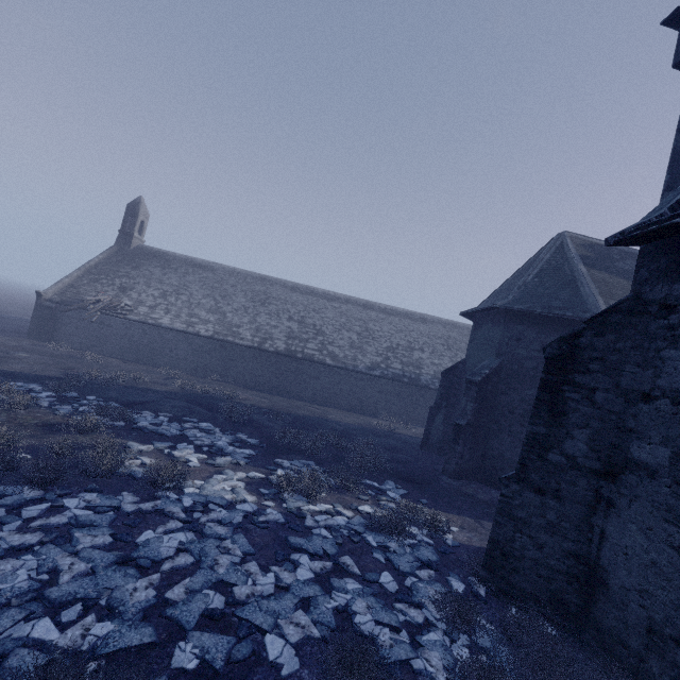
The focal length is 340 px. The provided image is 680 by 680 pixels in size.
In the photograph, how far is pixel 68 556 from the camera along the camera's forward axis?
5.06 m

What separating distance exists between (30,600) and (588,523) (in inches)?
333

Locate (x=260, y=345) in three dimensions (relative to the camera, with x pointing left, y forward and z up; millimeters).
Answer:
(5642, 24234, -417)

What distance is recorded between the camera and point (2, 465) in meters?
6.99

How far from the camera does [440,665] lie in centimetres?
466

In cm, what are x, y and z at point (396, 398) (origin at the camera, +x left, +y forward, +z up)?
(-416, 2486, -431)

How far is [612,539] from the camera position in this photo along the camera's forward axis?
5652 mm

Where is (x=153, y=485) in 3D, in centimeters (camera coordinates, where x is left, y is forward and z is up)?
(405, 738, -315)

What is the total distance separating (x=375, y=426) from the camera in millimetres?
19984

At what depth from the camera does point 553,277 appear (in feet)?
47.0

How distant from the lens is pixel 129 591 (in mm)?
4695

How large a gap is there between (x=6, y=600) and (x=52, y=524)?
1.68 meters

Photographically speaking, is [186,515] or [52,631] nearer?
[52,631]

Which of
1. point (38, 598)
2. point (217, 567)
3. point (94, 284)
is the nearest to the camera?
point (38, 598)

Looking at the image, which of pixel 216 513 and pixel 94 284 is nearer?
pixel 216 513

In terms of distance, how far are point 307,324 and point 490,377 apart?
16.0 metres

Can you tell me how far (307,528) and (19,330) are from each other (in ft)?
97.3

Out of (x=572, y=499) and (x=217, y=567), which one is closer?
(x=217, y=567)

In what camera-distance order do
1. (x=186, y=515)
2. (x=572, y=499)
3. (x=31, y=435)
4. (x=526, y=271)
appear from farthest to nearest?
(x=526, y=271) → (x=31, y=435) → (x=186, y=515) → (x=572, y=499)

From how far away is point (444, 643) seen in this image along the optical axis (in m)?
5.07

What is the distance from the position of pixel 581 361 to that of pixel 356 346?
66.7 feet

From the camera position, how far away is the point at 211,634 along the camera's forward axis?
14.3ft

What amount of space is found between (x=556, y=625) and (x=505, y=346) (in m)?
10.1
